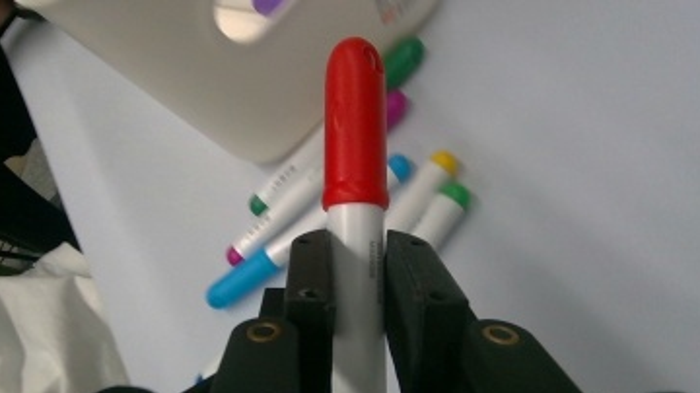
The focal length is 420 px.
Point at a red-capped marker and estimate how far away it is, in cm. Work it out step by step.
Location: (356, 199)
Edges: (331, 251), (382, 251)
Apparent size = 382 - 331 = 51 px
Physical size ≈ 1.1 cm
Depth = focal length × physical size / apparent size = 420 × 1.1 / 51 = 9.1 cm
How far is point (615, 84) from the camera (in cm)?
19.7
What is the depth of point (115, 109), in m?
0.360
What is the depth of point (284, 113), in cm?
22.8
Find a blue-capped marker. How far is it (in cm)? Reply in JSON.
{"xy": [244, 277], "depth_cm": 23.8}
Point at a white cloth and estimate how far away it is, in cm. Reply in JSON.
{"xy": [10, 351], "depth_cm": 36.8}
